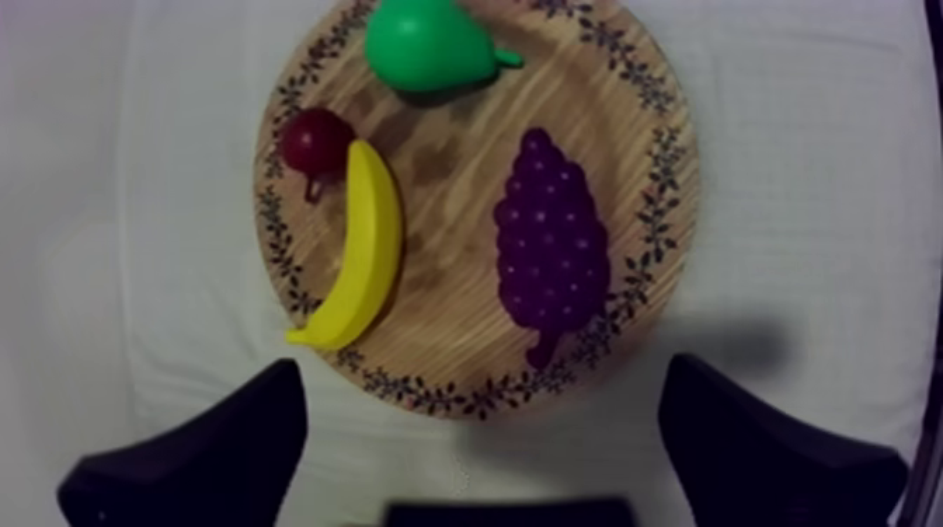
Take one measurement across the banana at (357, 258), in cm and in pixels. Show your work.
Real size ≈ 13.9 cm
Endpoints: (326, 352), (388, 167)
Size in the image = sqrt((388 - 326)^2 + (352 - 167)^2) = 195 px
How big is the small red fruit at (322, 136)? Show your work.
Real size ≈ 4.6 cm
Endpoints: (300, 171), (336, 116)
Size in the image = sqrt((336 - 300)^2 + (171 - 116)^2) = 66 px
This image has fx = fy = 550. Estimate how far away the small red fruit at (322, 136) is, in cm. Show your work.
Distance = focal length * real size / size in the image = 550 * 4.6 / 66 = 38.3 cm
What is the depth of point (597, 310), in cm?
32.3
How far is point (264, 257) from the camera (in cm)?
41.9
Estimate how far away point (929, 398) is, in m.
0.266
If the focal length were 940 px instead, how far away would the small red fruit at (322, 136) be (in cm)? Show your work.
Distance = focal length * real size / size in the image = 940 * 4.6 / 66 = 65.5 cm
